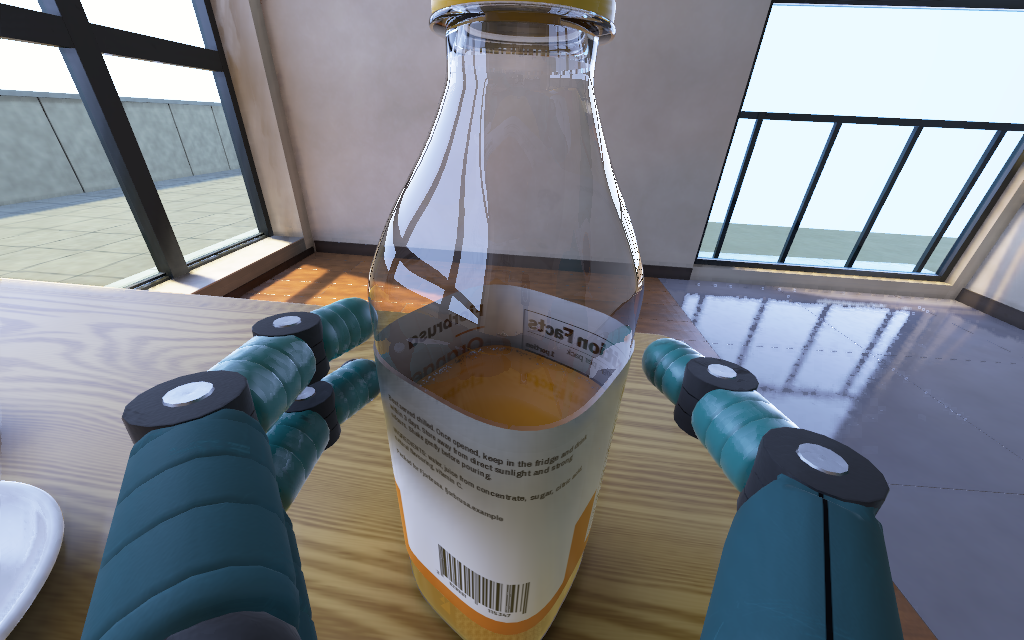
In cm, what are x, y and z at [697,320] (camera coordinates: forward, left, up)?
(206.6, -104.8, -0.3)

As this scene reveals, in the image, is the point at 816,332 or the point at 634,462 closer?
the point at 634,462

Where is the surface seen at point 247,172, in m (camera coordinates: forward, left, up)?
(2.407, 1.741, 0.971)

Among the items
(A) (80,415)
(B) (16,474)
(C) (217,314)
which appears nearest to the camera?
(B) (16,474)

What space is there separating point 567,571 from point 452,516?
0.062 m

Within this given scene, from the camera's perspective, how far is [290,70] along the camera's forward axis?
2248mm

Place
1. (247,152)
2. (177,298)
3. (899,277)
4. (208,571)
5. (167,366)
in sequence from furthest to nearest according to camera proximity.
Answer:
(899,277)
(247,152)
(177,298)
(167,366)
(208,571)

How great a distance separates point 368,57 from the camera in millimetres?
2175

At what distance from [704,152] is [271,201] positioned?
2.869 metres

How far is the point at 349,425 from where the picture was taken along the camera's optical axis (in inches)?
10.31

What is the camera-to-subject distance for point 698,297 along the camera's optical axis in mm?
2350

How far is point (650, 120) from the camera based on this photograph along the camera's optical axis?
218.3 centimetres

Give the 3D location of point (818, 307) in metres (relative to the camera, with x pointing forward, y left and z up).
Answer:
(2.293, -1.922, 0.078)

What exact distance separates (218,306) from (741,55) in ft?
8.723

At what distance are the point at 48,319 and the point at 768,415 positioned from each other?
0.601m

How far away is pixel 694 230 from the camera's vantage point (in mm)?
2456

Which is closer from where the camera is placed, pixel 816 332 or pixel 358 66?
pixel 816 332

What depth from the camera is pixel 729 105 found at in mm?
2109

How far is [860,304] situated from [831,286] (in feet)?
0.739

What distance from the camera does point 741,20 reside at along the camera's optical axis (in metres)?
1.929

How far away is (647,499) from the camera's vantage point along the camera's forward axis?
220 millimetres

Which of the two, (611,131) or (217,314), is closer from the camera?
(217,314)

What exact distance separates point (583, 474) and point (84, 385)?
1.306 ft
